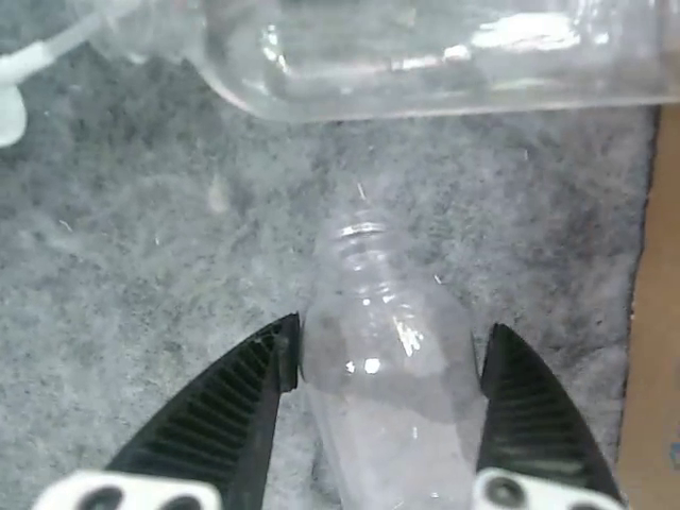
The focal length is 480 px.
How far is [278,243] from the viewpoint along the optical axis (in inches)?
4.96

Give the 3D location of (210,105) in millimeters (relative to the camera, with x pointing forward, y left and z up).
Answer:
(111, 32, 35)

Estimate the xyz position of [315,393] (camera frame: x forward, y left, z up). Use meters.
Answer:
(0.128, 0.009, -0.037)

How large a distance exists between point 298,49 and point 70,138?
56mm

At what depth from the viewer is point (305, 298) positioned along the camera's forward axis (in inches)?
5.06

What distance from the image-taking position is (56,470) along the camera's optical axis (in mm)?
143

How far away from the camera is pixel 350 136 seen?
0.389ft

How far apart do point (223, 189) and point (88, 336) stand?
5.5 cm

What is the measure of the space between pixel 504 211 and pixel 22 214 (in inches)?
4.81

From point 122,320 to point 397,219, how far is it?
7.8 centimetres

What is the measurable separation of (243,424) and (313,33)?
84 millimetres

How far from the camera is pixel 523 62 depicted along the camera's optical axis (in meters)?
0.115

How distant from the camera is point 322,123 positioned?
11.6 cm

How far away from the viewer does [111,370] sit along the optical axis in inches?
5.24

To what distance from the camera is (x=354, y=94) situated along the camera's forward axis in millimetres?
113

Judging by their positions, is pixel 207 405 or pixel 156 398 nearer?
pixel 207 405

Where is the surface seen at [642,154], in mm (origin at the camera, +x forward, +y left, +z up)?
(128, -78, 27)

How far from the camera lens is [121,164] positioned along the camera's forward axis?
0.113m

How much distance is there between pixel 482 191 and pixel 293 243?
0.053 metres
